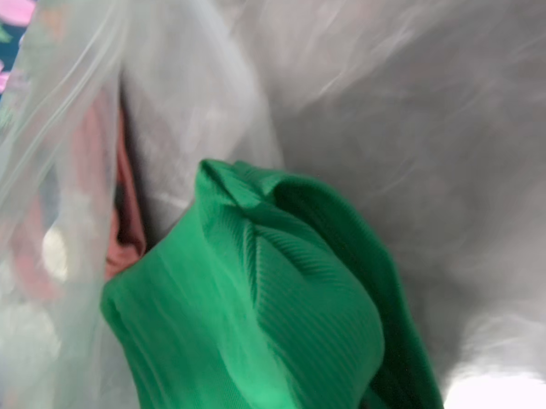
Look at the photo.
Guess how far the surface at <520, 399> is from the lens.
11.6 centimeters
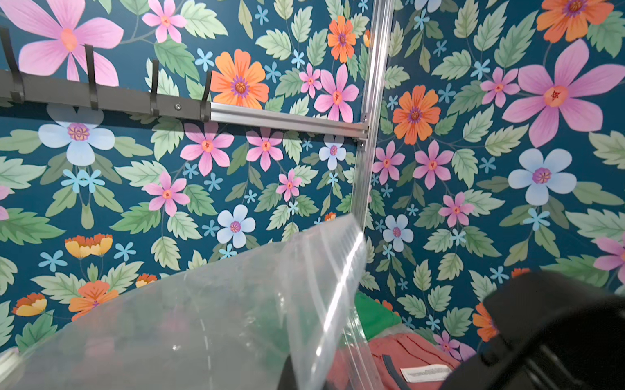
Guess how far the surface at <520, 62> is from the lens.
47.4 centimeters
